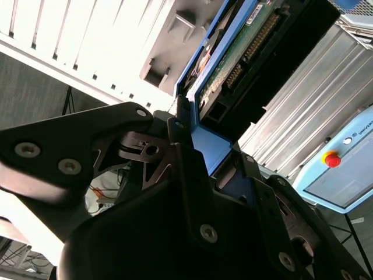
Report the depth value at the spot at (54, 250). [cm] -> 6.4 centimetres
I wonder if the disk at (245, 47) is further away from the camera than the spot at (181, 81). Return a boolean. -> false
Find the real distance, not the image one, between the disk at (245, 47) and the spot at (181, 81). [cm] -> 12.2 centimetres
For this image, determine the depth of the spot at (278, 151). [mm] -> 549 millimetres
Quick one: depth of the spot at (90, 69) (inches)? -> 17.6 inches
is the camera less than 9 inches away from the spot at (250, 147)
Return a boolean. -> false
